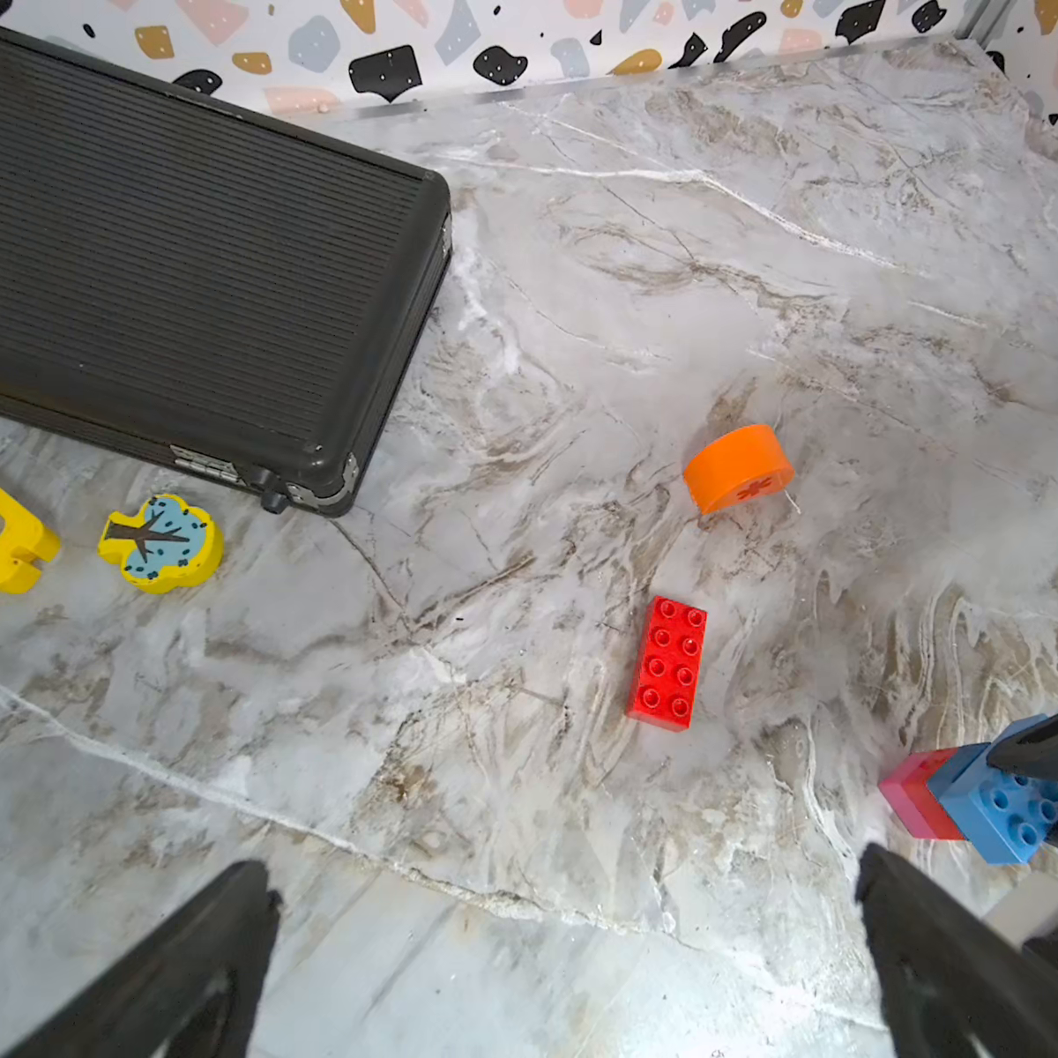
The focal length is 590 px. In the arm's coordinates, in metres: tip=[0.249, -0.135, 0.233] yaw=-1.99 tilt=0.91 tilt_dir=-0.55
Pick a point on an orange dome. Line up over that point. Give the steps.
Orange dome: pixel (737, 467)
Spot straight below the gripper: (493, 854)
Error right in the image ~ 0.137 m
Error up in the image ~ 0.199 m
Image right, in the arm's axes = (cos(yaw), sin(yaw)) = (cos(-1.99), sin(-1.99)) = (-0.407, -0.913)
Image up, in the arm's axes = (-sin(yaw), cos(yaw)) = (0.913, -0.407)
Move = error right * image right + error up * image up = 0.137 * (-0.407, -0.913) + 0.199 * (0.913, -0.407) = (0.126, -0.206) m
Target = tip + move = (0.249, -0.135) + (0.126, -0.206) = (0.375, -0.341) m
Length of the move = sqrt(0.126**2 + (-0.206)**2) = 0.241 m
Lined up to begin with (within 0.02 m)? 0.241 >= 0.02, so no
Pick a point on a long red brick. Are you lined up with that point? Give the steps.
Long red brick: pixel (666, 665)
Spot straight below the gripper: (493, 854)
Error right in the image ~ 0.089 m
Error up in the image ~ 0.087 m
Image right, in the arm's axes = (cos(yaw), sin(yaw)) = (cos(-1.99), sin(-1.99)) = (-0.407, -0.913)
Image up, in the arm's axes = (-sin(yaw), cos(yaw)) = (0.913, -0.407)
Move = error right * image right + error up * image up = 0.089 * (-0.407, -0.913) + 0.087 * (0.913, -0.407) = (0.043, -0.117) m
Target = tip + move = (0.249, -0.135) + (0.043, -0.117) = (0.292, -0.252) m
Length of the move = sqrt(0.043**2 + (-0.117)**2) = 0.125 m
Lined up (within 0.02 m)? 0.125 >= 0.02, so no
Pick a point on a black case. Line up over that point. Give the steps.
Black case: pixel (96, 239)
Spot straight below the gripper: (493, 854)
Error right in the image ~ -0.228 m
Error up in the image ~ 0.280 m
Image right, in the arm's axes = (cos(yaw), sin(yaw)) = (cos(-1.99), sin(-1.99)) = (-0.407, -0.913)
Image up, in the arm's axes = (-sin(yaw), cos(yaw)) = (0.913, -0.407)
Move = error right * image right + error up * image up = -0.228 * (-0.407, -0.913) + 0.280 * (0.913, -0.407) = (0.348, 0.094) m
Target = tip + move = (0.249, -0.135) + (0.348, 0.094) = (0.597, -0.041) m
Length of the move = sqrt(0.348**2 + 0.094**2) = 0.360 m
Lined up to begin with (within 0.02 m)? 0.360 >= 0.02, so no
